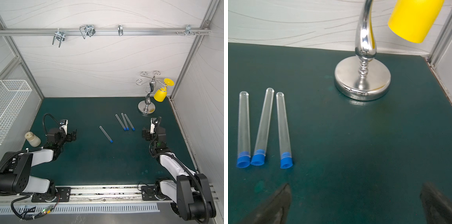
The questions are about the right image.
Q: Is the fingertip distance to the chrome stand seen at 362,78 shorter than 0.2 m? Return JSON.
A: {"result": false}
